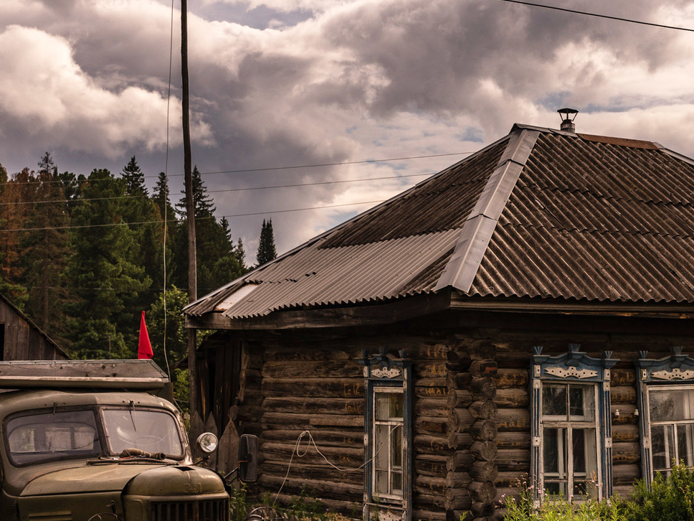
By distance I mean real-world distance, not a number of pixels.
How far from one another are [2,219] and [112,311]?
12.7 metres

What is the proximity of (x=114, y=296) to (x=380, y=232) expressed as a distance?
50299 mm

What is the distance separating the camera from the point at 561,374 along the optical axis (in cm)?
1164

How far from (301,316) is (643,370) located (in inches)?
172

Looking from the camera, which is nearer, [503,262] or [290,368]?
[503,262]

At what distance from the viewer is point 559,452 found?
11628mm

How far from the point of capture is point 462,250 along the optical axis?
37.9ft

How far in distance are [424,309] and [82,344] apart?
55.1 m

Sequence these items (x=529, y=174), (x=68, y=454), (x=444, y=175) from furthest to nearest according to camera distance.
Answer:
(x=444, y=175) → (x=529, y=174) → (x=68, y=454)

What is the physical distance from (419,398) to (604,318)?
7.83 ft

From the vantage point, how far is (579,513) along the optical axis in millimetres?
9782

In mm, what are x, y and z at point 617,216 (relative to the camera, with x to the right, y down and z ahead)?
(3678, -602, 13754)

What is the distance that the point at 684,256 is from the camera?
514 inches

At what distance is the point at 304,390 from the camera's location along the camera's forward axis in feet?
47.5

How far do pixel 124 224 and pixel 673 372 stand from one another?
57507mm

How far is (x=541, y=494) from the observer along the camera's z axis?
1114 cm

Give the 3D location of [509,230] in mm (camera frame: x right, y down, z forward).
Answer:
(1984, -371, 12438)

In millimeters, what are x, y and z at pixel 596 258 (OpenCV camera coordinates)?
(3031, -24, 12305)

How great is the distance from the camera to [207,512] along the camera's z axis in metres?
6.80

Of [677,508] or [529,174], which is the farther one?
[529,174]

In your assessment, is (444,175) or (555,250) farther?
(444,175)

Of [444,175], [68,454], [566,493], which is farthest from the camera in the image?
[444,175]

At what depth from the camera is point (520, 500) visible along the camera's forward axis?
11022mm
